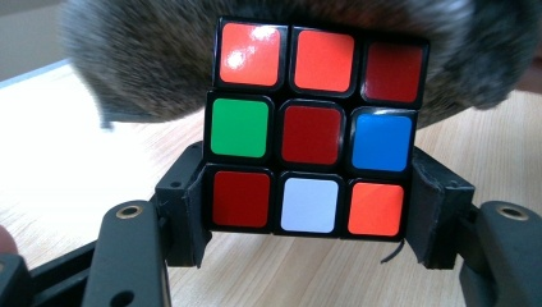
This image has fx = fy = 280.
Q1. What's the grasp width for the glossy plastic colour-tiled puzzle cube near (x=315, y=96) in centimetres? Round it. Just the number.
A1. 6

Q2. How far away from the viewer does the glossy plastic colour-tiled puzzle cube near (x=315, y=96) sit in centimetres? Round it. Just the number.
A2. 8

